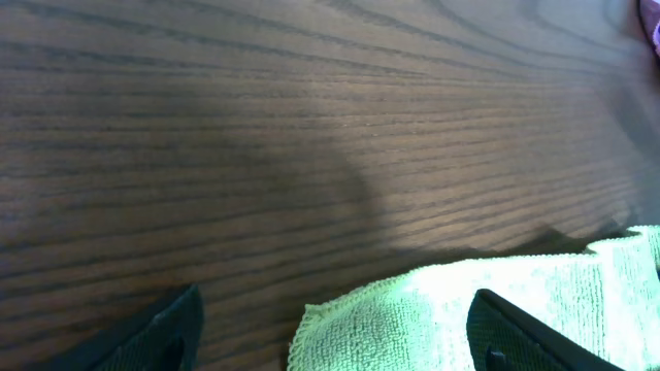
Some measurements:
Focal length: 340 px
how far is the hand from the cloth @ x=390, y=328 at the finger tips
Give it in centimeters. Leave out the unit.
3.9
